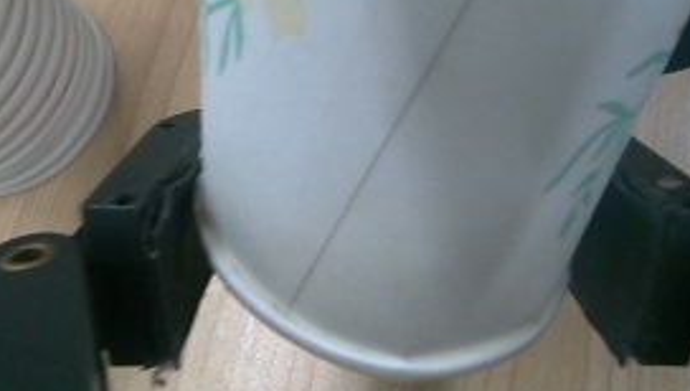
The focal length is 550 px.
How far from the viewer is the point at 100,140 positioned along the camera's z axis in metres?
0.178

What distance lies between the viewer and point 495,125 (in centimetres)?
4.6

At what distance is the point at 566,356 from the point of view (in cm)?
13.8

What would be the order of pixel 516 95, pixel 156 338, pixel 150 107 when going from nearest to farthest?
1. pixel 516 95
2. pixel 156 338
3. pixel 150 107

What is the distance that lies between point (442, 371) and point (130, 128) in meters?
0.146

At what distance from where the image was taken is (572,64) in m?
0.044

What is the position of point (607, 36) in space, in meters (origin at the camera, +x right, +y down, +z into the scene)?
(0.021, -0.013, 0.043)

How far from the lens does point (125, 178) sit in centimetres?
6.5

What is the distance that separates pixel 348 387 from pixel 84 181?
104 mm

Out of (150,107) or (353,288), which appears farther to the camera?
(150,107)

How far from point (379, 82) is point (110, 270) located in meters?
0.038

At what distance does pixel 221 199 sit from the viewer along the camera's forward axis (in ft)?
0.202

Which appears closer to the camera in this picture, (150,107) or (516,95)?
(516,95)

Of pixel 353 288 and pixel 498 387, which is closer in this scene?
pixel 353 288

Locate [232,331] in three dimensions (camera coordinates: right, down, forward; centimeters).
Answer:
(-3.1, 3.7, 15.5)

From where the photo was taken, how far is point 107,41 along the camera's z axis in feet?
0.606

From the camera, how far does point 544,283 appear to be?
0.204ft

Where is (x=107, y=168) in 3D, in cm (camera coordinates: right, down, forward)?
(-7.5, -0.9, 17.5)

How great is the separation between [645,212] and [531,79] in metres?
0.027

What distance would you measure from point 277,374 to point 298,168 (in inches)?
4.38

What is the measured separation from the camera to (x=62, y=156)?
0.172 metres

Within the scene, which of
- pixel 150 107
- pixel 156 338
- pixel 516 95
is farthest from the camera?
pixel 150 107
